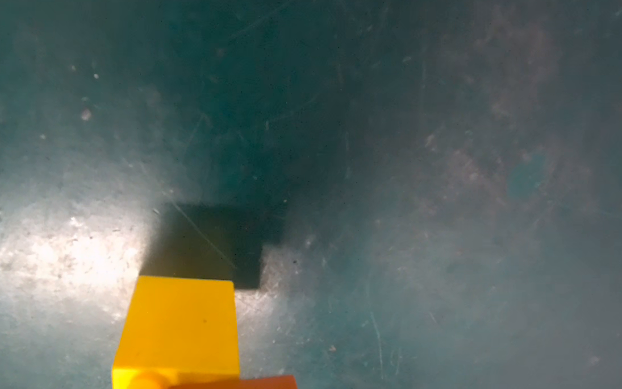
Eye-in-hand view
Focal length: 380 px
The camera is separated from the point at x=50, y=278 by 107 mm.
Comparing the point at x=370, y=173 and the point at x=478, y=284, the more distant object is the point at x=478, y=284.
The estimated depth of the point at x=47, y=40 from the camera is 89 mm.
